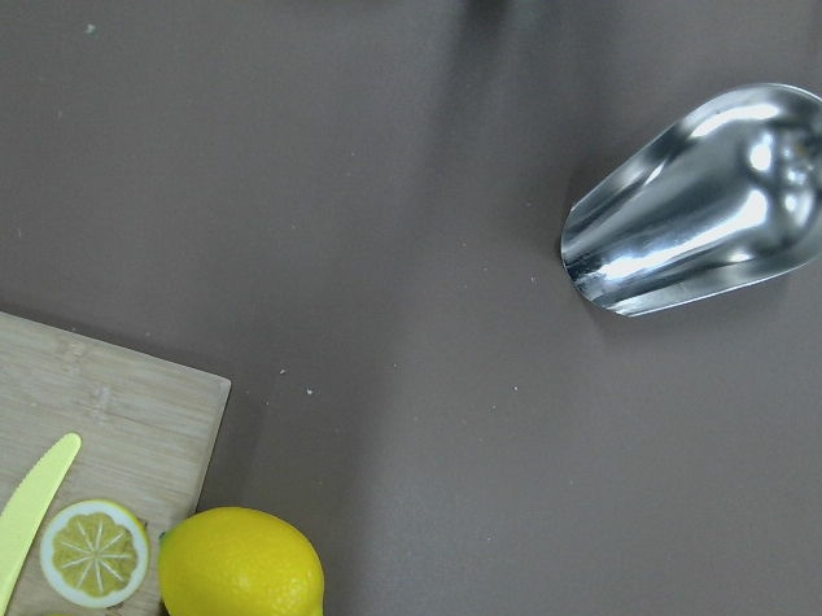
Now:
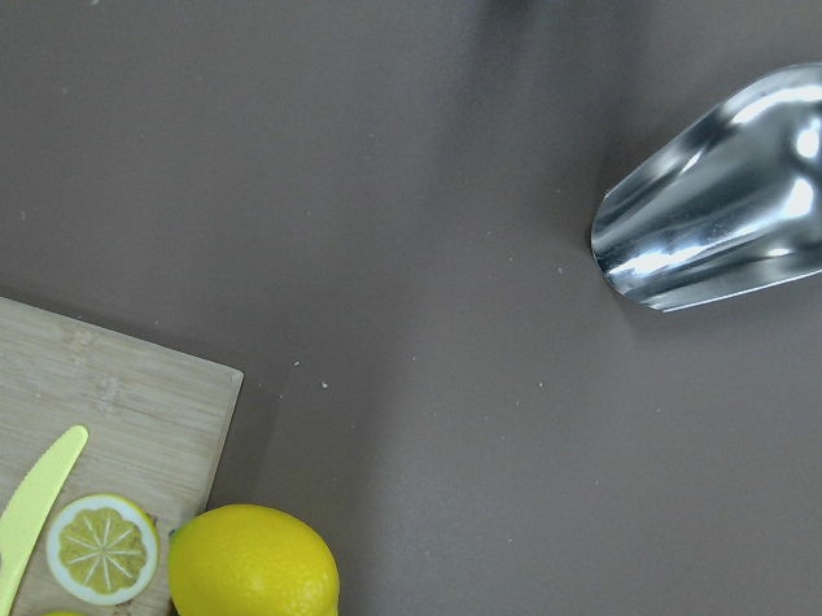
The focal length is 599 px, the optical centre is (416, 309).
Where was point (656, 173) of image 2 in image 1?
[622, 184]
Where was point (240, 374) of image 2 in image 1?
[228, 382]
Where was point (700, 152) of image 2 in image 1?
[662, 164]
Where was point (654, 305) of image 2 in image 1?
[620, 310]
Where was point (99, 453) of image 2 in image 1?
[91, 459]
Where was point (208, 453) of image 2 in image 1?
[197, 458]
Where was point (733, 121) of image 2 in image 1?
[692, 135]
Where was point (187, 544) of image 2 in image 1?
[176, 545]
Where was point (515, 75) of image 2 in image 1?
[487, 96]
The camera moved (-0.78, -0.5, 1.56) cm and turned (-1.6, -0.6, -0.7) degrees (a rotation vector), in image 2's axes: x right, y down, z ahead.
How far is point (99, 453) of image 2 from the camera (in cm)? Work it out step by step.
In image 1: (91, 459)
Lens distortion: small
Corrected for the turn = (91, 459) rotated by (1.6, 0.6, 0.7) degrees = (99, 437)
Parallax in y = 437 - 453 = -16 px
Pixels from centre = 437 - 309 = 128 px
Depth = (focal length × move down - pixels from centre × move ahead) / parallax = (599 × (-0.5) - 128 × 1.56) / (-16) = (-299.5 - 199.68) / (-16) = -499.18 / (-16) = 31.2 cm
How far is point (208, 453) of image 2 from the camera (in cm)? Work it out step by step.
In image 1: (197, 458)
Lens distortion: small
Corrected for the turn = (197, 458) rotated by (1.6, 0.6, 0.7) degrees = (204, 437)
Parallax in y = 437 - 453 = -16 px
Pixels from centre = 437 - 309 = 128 px
Depth = (focal length × move down - pixels from centre × move ahead) / parallax = (599 × (-0.5) - 128 × 1.56) / (-16) = (-299.5 - 199.68) / (-16) = -499.18 / (-16) = 31.2 cm
